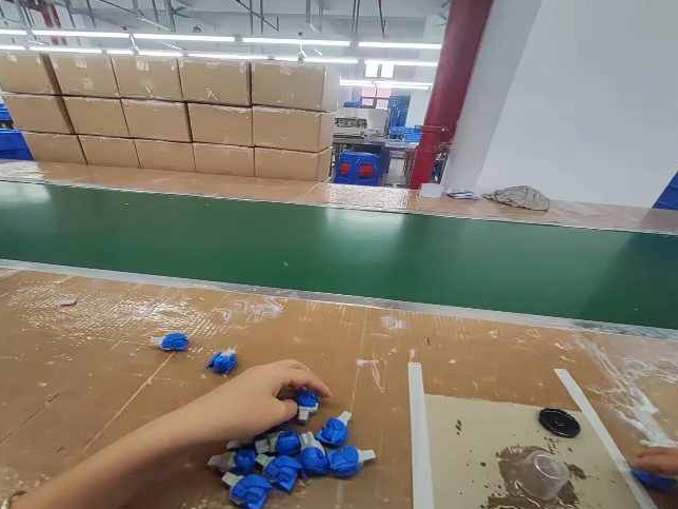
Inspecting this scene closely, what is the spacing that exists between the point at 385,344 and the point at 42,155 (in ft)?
8.130

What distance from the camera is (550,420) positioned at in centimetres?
33.5

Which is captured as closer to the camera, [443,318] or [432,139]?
[443,318]

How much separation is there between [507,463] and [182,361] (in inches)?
14.07

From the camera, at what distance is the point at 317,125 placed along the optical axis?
1.457m

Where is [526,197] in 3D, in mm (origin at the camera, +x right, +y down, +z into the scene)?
(680, -273, 1236)

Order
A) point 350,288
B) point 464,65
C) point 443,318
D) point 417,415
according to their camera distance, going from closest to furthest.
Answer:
point 417,415, point 443,318, point 350,288, point 464,65

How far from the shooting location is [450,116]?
186.6 cm

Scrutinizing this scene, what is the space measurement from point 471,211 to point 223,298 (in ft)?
3.225

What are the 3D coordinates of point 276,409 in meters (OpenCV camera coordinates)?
(-0.050, 0.165, 0.267)

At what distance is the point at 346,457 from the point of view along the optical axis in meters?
0.275

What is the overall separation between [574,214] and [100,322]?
1.483 meters

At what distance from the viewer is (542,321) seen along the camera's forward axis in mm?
515

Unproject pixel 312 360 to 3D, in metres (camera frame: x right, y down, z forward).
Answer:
(-0.031, 0.168, 0.400)

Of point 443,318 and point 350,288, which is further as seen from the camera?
point 350,288

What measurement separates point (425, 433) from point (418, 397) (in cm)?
4.7

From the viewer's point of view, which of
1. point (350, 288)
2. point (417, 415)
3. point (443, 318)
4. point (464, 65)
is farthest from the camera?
point (464, 65)

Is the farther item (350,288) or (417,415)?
(350,288)

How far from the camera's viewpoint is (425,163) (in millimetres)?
1982

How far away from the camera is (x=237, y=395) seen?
0.852 feet

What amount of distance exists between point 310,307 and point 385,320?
0.381 ft

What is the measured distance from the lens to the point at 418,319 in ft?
1.616

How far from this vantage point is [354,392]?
1.180 feet
